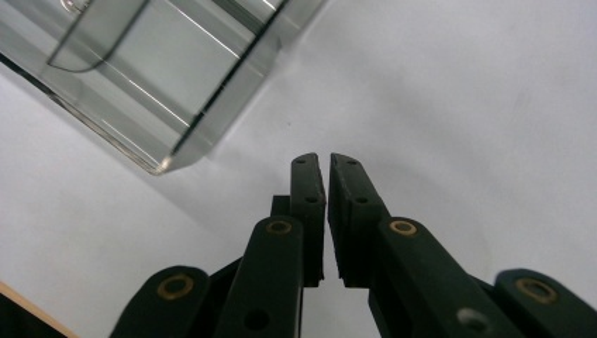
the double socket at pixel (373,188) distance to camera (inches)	no double socket in view
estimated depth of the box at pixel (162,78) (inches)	5
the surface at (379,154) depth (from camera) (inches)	6
